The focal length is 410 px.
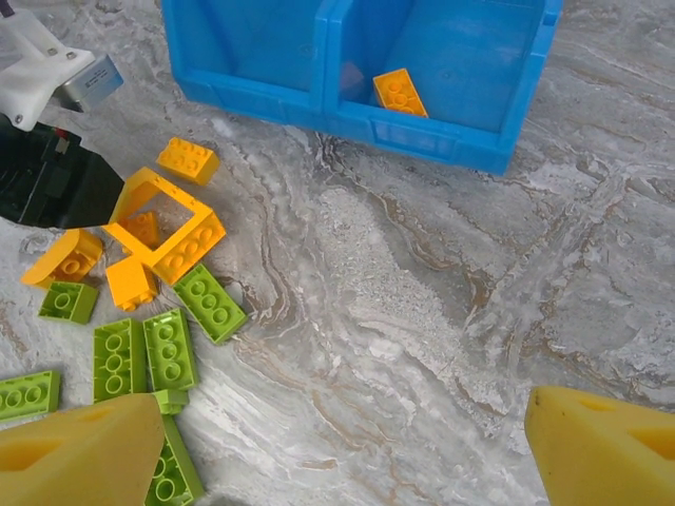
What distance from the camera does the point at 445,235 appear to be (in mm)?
340

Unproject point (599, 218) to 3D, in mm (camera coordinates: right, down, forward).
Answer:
(209, -28, 328)

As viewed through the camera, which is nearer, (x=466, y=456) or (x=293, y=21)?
(x=466, y=456)

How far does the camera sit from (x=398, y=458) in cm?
28.1

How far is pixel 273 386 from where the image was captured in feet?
1.018

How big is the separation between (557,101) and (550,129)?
1.30 inches

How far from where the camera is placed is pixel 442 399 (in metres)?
0.292

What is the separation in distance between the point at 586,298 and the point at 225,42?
40.1cm

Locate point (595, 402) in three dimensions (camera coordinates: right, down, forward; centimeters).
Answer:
(5.1, 3.0, 8.1)

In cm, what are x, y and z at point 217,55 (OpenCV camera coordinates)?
(-12.0, -19.6, 40.5)

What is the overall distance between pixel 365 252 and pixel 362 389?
109 millimetres

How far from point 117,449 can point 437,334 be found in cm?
26.1

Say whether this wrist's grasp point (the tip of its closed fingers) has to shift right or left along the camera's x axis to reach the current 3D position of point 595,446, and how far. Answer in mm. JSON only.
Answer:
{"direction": "right", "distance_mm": 43}

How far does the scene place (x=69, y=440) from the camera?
6.9 centimetres

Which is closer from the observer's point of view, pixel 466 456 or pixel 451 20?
pixel 466 456

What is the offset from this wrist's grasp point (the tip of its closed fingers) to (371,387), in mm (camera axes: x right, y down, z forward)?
(23, 63, 208)

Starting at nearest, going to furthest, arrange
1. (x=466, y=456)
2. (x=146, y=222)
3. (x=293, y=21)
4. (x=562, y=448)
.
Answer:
(x=562, y=448) < (x=466, y=456) < (x=146, y=222) < (x=293, y=21)

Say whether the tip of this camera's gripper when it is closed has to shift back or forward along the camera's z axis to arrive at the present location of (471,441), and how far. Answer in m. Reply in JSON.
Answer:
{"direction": "forward", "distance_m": 0.186}

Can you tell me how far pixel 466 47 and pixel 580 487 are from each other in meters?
0.427

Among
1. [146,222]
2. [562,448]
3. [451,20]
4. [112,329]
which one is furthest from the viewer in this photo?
[451,20]

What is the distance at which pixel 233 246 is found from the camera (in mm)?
362

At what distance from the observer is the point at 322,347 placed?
12.50 inches

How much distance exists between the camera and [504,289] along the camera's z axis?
31.6 centimetres

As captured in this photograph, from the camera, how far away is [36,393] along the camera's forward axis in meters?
0.324

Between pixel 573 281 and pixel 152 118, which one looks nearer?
pixel 573 281

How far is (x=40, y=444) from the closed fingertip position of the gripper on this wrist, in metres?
0.057

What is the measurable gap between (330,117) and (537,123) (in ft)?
0.620
